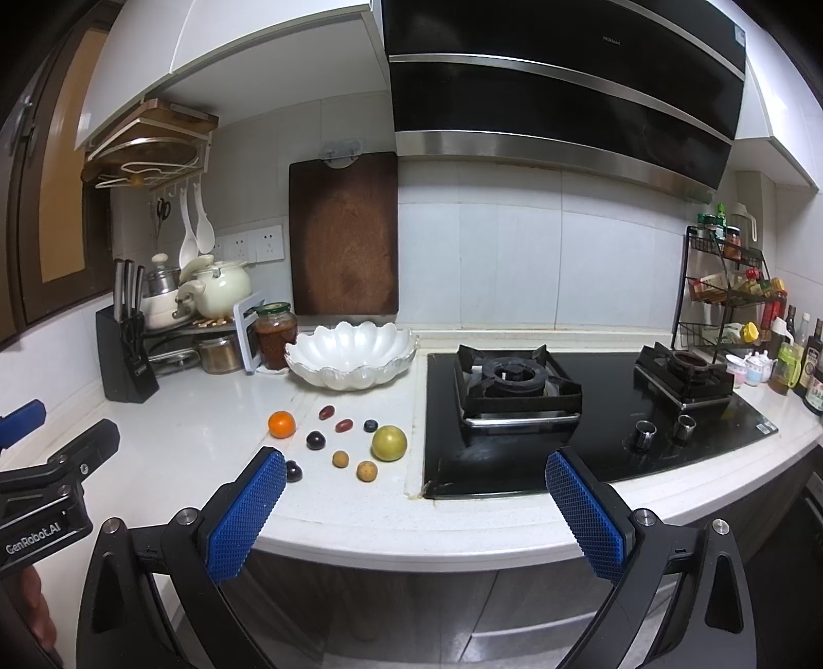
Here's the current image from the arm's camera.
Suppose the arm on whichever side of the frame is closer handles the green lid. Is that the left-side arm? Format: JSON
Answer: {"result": "yes"}
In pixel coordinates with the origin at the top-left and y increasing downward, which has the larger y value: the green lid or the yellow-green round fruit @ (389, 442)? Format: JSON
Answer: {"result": "the yellow-green round fruit"}
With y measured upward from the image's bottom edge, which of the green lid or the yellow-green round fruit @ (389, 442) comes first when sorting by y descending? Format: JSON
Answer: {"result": "the green lid"}
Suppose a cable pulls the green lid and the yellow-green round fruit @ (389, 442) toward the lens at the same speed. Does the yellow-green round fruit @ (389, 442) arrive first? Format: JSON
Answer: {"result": "yes"}
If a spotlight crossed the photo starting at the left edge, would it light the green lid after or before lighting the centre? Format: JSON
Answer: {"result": "before"}
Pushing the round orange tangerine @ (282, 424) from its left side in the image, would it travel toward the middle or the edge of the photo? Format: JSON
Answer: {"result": "the middle"}
